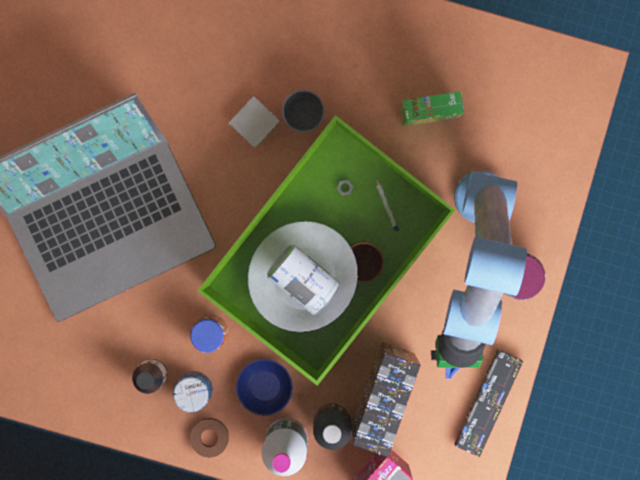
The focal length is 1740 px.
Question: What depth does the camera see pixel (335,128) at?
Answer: About 3.12 m

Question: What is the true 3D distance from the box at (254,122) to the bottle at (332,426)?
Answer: About 0.56 m

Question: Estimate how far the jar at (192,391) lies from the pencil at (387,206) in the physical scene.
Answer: About 0.48 m

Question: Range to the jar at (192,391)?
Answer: About 3.04 m

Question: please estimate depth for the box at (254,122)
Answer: About 3.09 m

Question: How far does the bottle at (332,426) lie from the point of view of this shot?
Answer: About 2.97 m

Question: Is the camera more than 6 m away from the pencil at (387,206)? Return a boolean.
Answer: False

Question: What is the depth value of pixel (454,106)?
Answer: About 2.94 m

